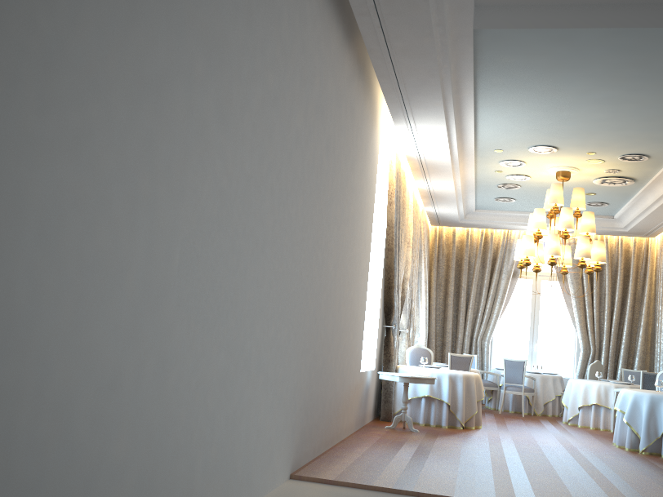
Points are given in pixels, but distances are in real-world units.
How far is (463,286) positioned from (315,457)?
34.5ft

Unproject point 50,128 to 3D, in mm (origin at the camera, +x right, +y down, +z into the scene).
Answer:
(-967, -413, 2467)

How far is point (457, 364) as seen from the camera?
42.5ft

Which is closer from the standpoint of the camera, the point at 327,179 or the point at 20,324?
the point at 20,324

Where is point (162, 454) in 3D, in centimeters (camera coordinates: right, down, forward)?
(-83, 102, 355)

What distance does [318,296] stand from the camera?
676 cm

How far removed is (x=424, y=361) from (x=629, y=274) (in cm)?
706

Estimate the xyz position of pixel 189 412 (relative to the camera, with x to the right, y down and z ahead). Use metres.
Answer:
(-0.76, 0.88, 3.86)

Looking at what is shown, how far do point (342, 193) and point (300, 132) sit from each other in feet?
6.30

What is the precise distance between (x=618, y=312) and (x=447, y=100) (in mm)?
9640

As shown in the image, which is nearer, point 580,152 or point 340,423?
point 340,423

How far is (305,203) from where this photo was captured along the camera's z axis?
607cm

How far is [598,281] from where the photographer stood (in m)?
16.5

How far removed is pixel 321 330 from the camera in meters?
6.99

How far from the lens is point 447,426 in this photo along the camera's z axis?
10858mm

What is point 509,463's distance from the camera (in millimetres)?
7915

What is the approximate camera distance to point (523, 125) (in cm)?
1005

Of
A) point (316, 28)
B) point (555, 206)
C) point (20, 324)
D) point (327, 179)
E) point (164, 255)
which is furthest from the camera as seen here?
point (555, 206)

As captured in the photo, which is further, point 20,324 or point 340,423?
point 340,423

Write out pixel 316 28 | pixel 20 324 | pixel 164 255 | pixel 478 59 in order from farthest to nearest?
pixel 478 59
pixel 316 28
pixel 164 255
pixel 20 324

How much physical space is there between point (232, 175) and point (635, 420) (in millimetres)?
8225

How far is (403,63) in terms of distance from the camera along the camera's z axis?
752 centimetres

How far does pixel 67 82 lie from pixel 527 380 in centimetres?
1373
